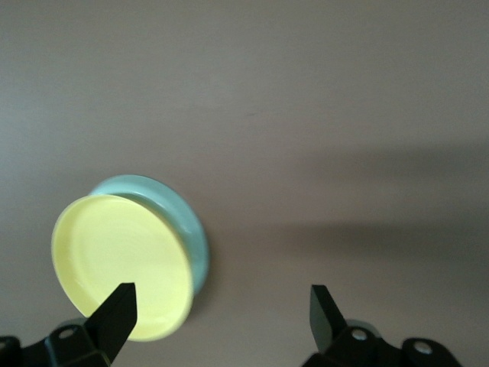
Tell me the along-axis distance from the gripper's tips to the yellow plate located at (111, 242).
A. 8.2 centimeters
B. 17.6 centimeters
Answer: B
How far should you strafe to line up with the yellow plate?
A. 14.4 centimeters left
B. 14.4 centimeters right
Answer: A
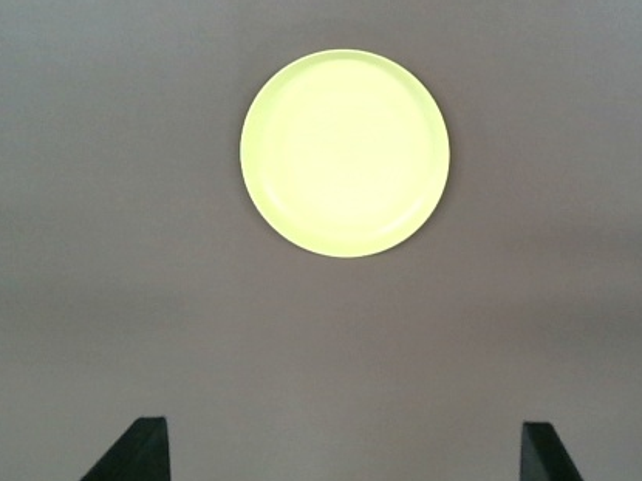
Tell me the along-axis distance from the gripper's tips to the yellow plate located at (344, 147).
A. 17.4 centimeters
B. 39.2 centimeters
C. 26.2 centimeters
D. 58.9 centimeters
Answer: B
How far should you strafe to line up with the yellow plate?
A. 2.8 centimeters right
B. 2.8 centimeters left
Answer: B
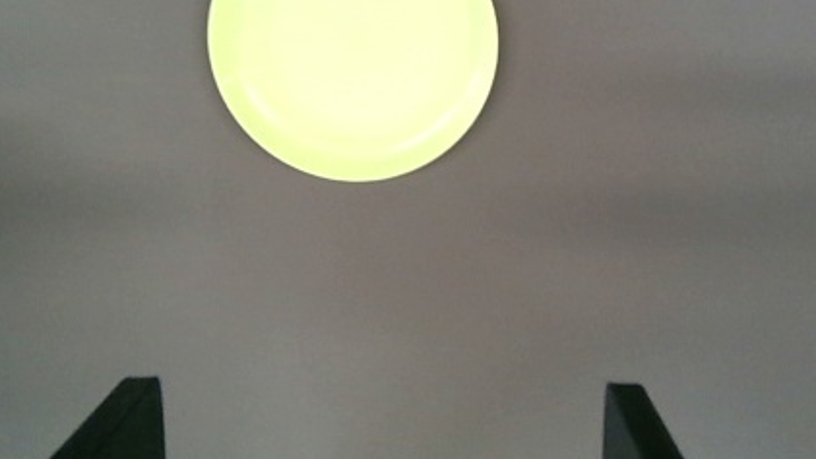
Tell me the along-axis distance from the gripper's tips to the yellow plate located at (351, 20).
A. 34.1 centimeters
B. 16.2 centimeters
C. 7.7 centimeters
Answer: A
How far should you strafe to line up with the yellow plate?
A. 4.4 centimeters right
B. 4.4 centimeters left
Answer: B
